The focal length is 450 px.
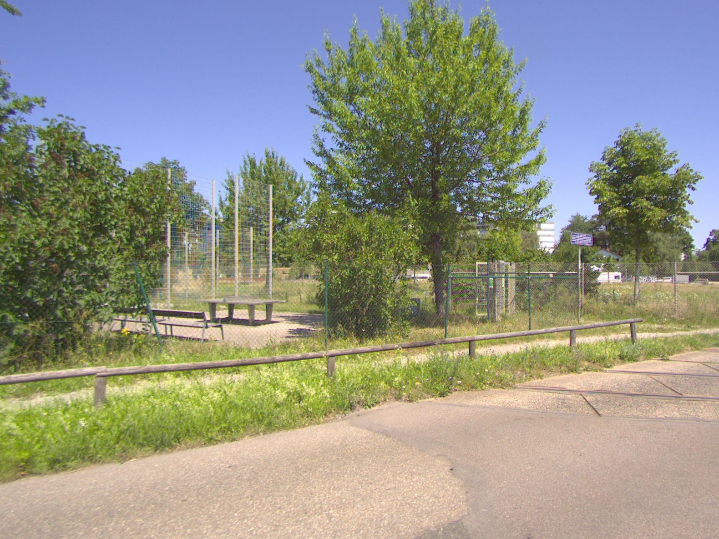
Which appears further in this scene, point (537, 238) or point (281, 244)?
point (281, 244)

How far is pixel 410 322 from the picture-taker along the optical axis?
45.5 ft

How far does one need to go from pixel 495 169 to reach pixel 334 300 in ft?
18.5

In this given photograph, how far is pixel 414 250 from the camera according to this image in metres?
12.1

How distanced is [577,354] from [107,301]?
8.23 metres

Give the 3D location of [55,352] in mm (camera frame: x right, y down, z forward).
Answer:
(-4821, 1267, 7133)

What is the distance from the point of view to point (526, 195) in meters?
13.0

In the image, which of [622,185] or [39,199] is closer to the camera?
[39,199]

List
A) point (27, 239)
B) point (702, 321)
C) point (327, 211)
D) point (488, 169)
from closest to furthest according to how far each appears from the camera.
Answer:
1. point (27, 239)
2. point (327, 211)
3. point (488, 169)
4. point (702, 321)

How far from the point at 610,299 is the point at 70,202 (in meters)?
17.4

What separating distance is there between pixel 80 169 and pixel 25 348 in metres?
3.03

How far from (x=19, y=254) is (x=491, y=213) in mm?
11531

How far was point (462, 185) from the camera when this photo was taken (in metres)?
13.9

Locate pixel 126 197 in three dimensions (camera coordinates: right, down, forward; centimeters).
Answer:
(-441, -132, 854)

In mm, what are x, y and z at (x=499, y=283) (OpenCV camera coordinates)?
(5186, 493, 16543)

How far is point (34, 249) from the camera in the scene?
280 inches

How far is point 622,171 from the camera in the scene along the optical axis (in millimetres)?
17488

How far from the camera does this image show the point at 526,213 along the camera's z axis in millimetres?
13300

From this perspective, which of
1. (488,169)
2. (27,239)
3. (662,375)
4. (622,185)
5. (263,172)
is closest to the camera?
(27,239)

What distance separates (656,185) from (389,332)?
40.8 ft

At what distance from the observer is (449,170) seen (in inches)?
511

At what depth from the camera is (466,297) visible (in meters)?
19.1

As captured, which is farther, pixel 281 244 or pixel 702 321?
pixel 281 244
